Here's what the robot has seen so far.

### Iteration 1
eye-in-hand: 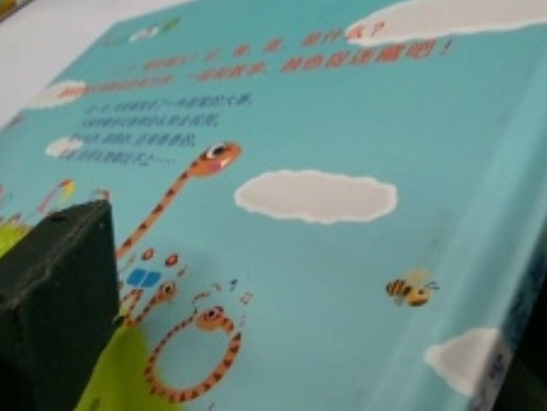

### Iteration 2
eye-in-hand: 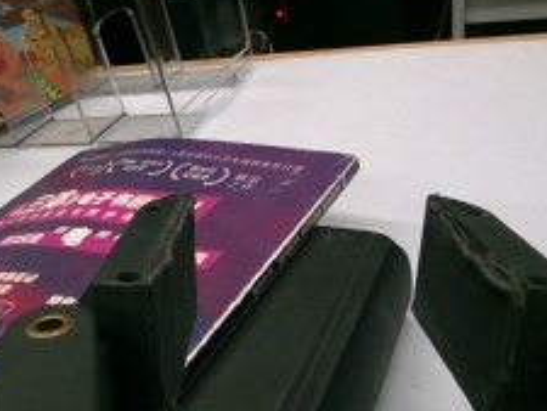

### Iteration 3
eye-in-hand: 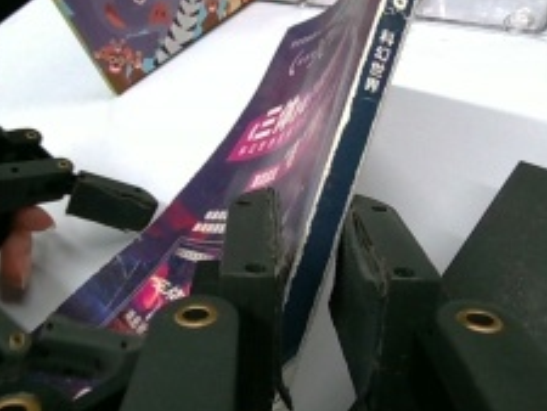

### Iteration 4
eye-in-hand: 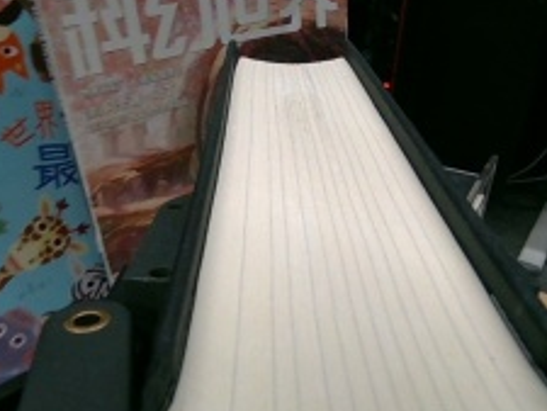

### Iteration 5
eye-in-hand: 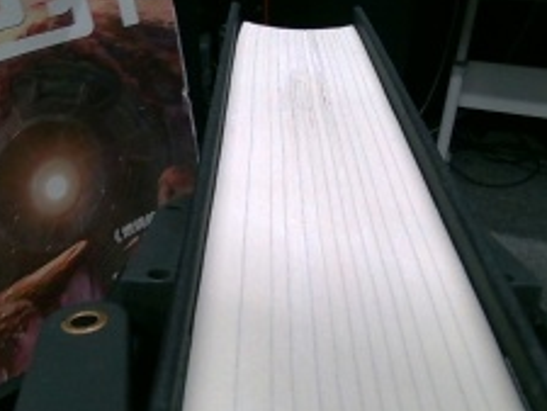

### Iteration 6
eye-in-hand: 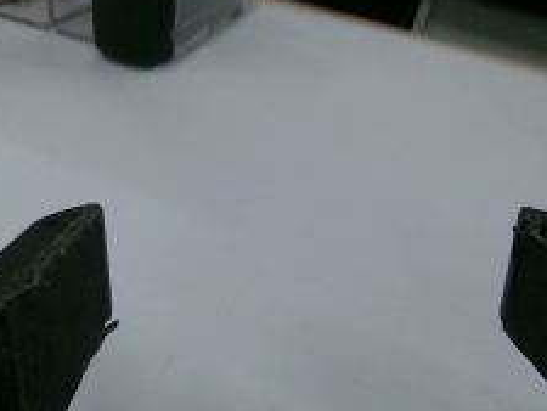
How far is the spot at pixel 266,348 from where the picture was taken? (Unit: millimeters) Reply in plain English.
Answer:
Estimated at 155 millimeters.
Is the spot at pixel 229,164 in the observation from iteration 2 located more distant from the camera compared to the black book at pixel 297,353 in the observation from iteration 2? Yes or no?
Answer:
yes
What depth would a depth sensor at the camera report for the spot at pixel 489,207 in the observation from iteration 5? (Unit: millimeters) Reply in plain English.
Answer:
Roughly 1649 millimeters from the viewpoint.
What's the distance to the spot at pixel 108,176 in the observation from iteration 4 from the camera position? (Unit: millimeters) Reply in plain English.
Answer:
The depth is 275 millimeters.
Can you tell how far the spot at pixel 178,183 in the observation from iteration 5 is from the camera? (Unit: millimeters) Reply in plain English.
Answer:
Roughly 238 millimeters.
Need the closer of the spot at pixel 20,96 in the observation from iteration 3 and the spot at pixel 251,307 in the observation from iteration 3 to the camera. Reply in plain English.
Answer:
The spot at pixel 251,307 in the observation from iteration 3 sits closer.
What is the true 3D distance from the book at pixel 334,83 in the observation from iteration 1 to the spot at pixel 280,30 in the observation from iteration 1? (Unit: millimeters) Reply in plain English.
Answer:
Roughly 55 millimeters in a straight line.
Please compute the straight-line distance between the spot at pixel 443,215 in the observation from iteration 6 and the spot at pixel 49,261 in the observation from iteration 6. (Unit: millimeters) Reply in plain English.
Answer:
181 millimeters or so.
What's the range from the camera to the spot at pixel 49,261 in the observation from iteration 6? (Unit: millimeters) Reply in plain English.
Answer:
Maybe 76 millimeters.
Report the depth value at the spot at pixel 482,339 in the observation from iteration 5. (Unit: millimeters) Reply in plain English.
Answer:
About 73 millimeters.
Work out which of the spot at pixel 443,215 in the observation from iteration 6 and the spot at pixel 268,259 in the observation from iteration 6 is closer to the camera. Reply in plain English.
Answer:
Pretty sure it's the spot at pixel 268,259 in the observation from iteration 6.
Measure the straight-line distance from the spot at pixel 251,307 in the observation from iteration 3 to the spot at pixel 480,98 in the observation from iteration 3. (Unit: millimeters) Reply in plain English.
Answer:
roughly 235 millimeters
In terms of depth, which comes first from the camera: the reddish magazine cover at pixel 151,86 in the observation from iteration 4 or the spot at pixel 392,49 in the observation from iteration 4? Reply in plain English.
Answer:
the reddish magazine cover at pixel 151,86 in the observation from iteration 4
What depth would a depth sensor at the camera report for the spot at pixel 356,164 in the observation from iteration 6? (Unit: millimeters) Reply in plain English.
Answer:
247 millimeters.
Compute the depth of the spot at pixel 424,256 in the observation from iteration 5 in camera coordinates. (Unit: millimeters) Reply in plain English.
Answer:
That's 86 millimeters.
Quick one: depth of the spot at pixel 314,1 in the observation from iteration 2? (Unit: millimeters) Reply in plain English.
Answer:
That's 1948 millimeters.
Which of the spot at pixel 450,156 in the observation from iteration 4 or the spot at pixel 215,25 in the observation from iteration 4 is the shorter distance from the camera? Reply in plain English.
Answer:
Looks like the spot at pixel 215,25 in the observation from iteration 4.
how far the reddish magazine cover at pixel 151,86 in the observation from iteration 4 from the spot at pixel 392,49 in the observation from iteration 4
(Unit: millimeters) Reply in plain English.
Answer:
Approximately 1831 millimeters.
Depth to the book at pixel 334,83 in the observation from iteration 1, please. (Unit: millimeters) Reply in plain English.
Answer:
Roughly 130 millimeters from the viewpoint.
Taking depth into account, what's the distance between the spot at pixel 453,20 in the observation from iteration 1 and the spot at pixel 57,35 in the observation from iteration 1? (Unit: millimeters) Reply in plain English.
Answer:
Around 300 millimeters.
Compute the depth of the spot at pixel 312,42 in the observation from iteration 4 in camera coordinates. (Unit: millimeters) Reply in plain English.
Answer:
I'd estimate 335 millimeters.
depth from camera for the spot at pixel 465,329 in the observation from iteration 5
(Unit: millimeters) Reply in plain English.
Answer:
I'd say 75 millimeters.
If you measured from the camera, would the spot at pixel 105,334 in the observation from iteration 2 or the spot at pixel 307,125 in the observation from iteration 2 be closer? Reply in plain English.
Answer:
The spot at pixel 105,334 in the observation from iteration 2 sits closer.
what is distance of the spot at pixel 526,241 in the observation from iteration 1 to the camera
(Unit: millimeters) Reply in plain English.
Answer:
Estimated at 74 millimeters.
